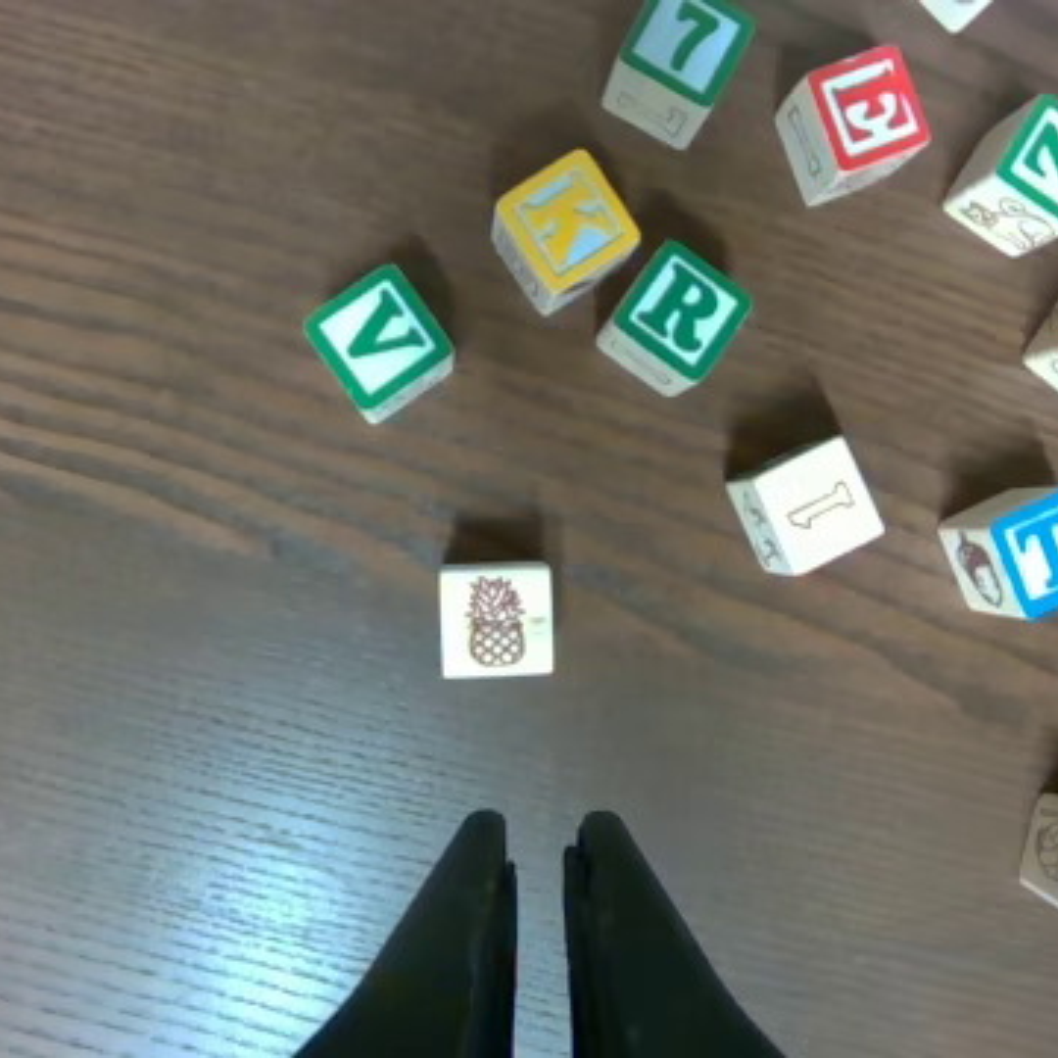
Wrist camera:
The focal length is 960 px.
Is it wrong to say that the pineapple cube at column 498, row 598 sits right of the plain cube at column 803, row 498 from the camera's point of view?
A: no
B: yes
B
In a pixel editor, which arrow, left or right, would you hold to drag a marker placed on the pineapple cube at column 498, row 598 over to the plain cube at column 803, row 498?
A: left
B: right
B
